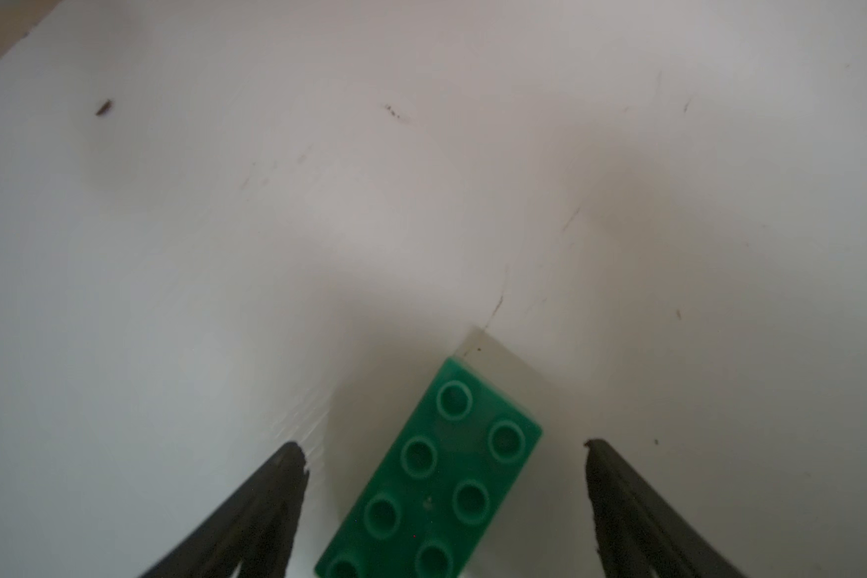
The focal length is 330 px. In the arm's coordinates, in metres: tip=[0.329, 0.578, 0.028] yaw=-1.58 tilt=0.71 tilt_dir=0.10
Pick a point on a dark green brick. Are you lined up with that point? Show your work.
Dark green brick: pixel (440, 499)
Where the gripper would land if lowered straight down: (437, 467)
Error right in the picture ≈ 0.002 m
Error up in the picture ≈ -0.005 m
Picture right, in the arm's axes = (cos(yaw), sin(yaw)) = (cos(-1.58), sin(-1.58)) = (-0.009, -1.000)
Picture up, in the arm's axes = (-sin(yaw), cos(yaw)) = (1.000, -0.009)
Move = error right × picture right + error up × picture up = 0.002 × (-0.009, -1.000) + (-0.005) × (1.000, -0.009) = (-0.005, -0.002) m
New position = tip + move = (0.329, 0.578) + (-0.005, -0.002) = (0.324, 0.576) m
Distance to move = √((-0.005)² + (-0.002)²) = 0.005 m
Lined up (within 0.02 m)? 0.005 < 0.02, so yes
